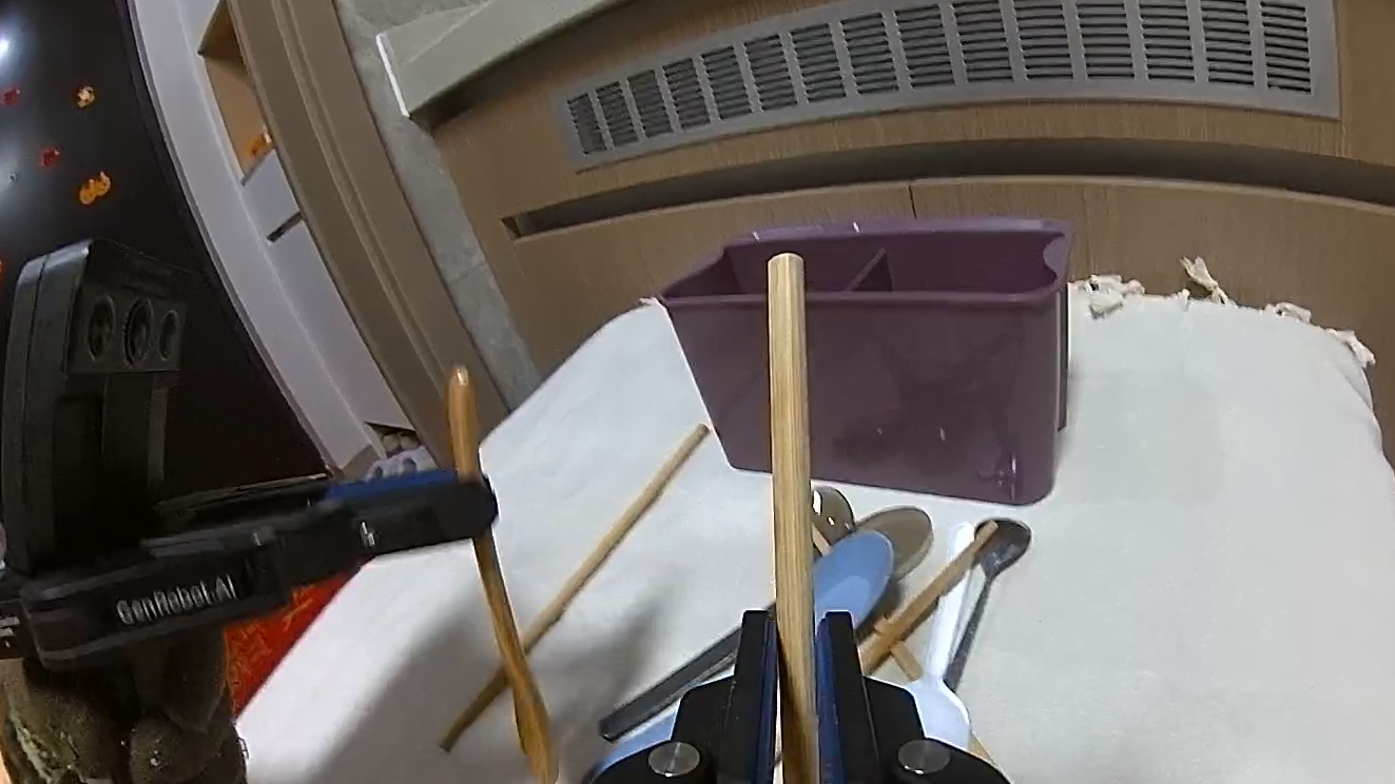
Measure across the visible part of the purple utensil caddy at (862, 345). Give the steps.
Physical size ~ 13.1 cm
Edge pixels: (858, 482), (866, 223)
Size in the image = sqrt((866 - 858)**2 + (482 - 223)**2) = 259 px
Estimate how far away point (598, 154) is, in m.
0.50
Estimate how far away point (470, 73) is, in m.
0.47
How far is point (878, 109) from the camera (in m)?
0.38
